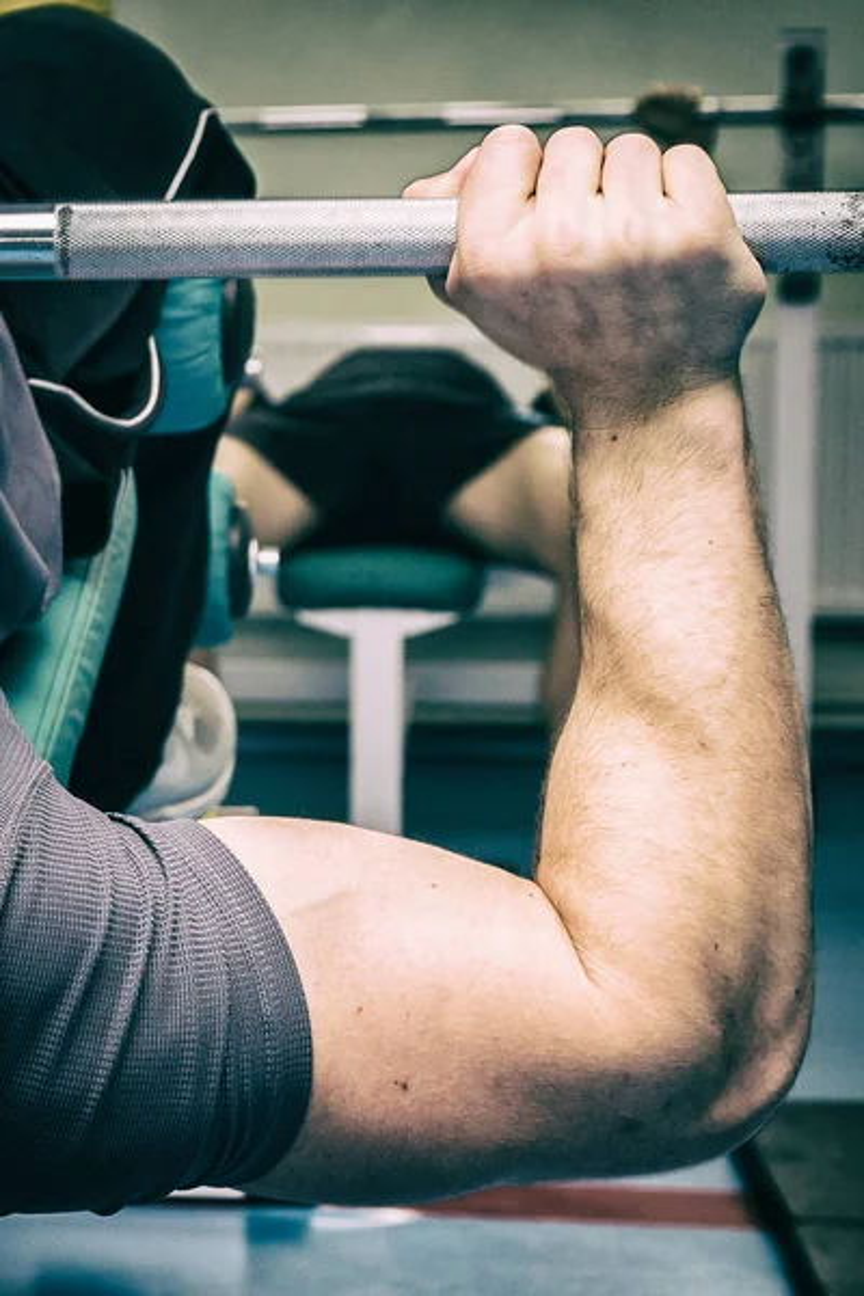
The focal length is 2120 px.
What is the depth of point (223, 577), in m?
2.186
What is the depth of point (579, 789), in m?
1.249
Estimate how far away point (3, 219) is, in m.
1.309
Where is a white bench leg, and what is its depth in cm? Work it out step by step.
Location: (376, 703)
Edge pixels: (376, 610), (376, 830)
Size in pixels = 830 - 610 = 220 px
True size ≈ 29.0 cm
Distance from the camera = focal length * true size / size in pixels = 2120 * 29.0 / 220 = 279.5 cm
